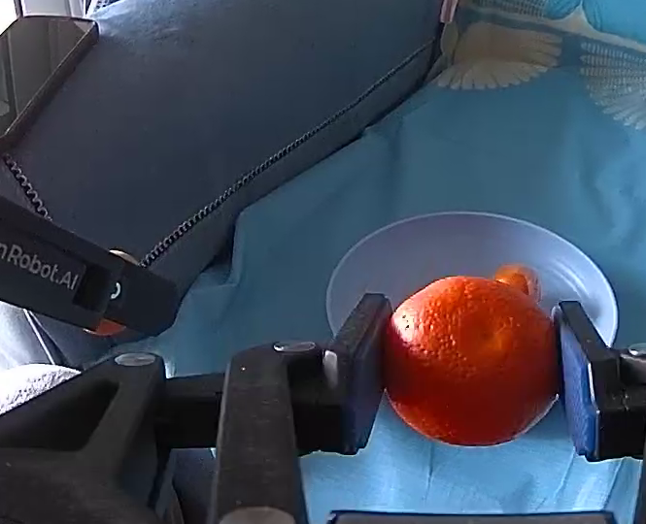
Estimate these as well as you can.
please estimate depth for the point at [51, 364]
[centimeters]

Around 47.6 centimeters

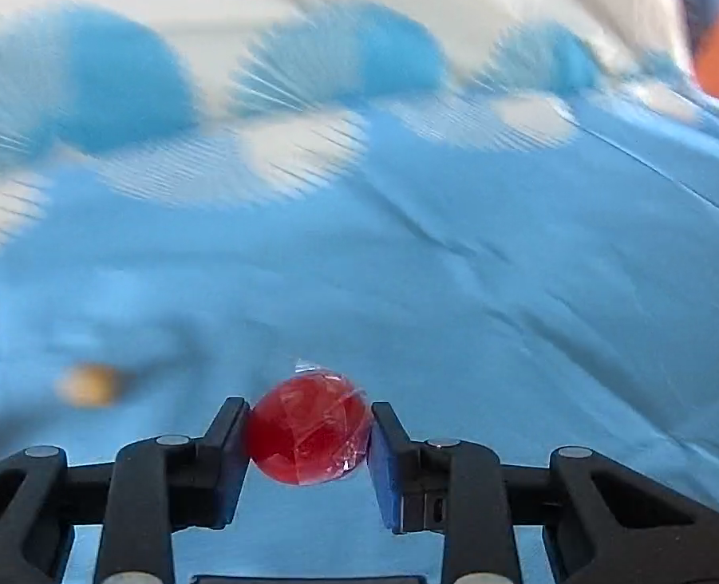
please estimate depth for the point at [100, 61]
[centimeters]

Around 47.2 centimeters

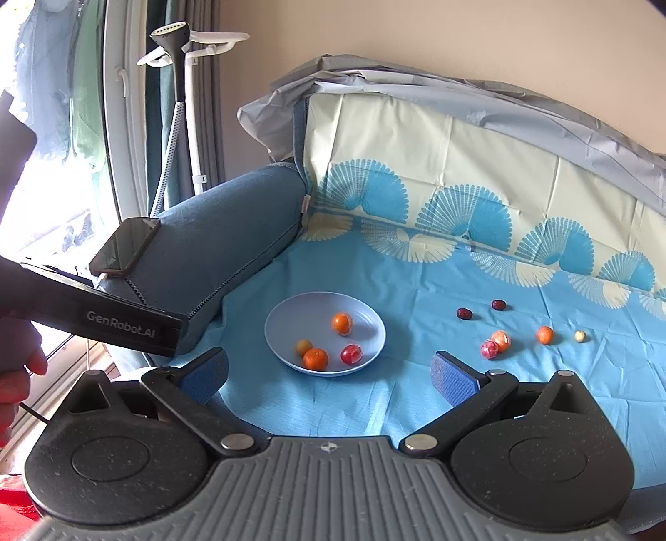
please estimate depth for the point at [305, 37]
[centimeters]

Around 81.9 centimeters

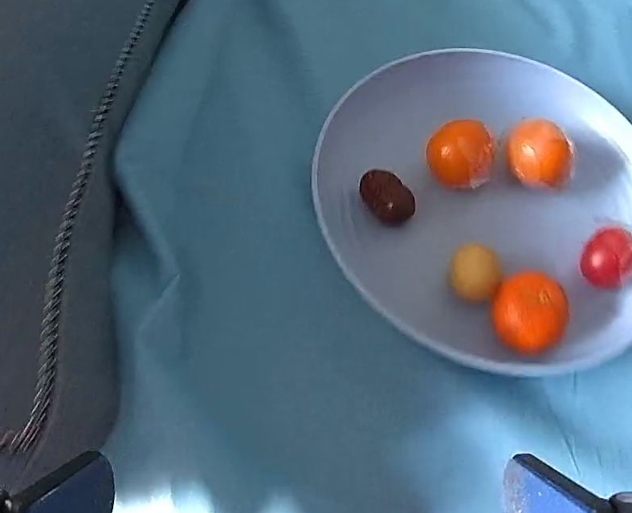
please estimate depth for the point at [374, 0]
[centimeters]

Around 39.5 centimeters

